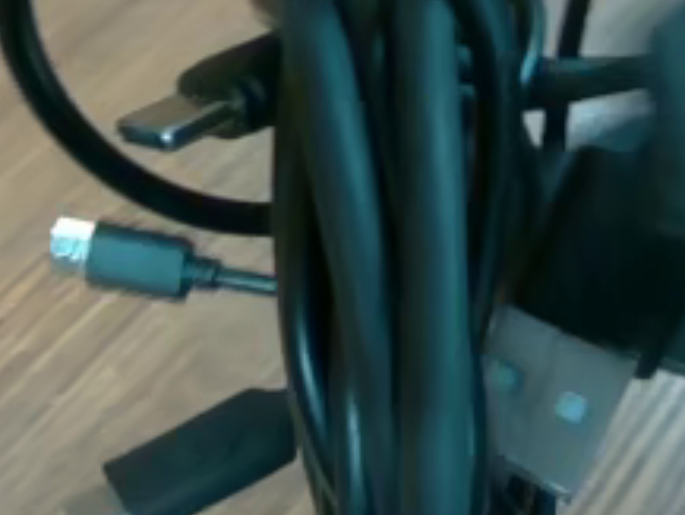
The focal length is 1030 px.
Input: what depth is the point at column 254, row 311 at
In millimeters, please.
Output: 284
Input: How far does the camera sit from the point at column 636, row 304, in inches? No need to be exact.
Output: 4
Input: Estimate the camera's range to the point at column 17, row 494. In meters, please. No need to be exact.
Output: 0.26
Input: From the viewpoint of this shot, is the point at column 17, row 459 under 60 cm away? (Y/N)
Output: Y.
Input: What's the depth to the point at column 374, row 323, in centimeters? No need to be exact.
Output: 8
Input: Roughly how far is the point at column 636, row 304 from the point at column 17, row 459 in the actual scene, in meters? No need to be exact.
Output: 0.19
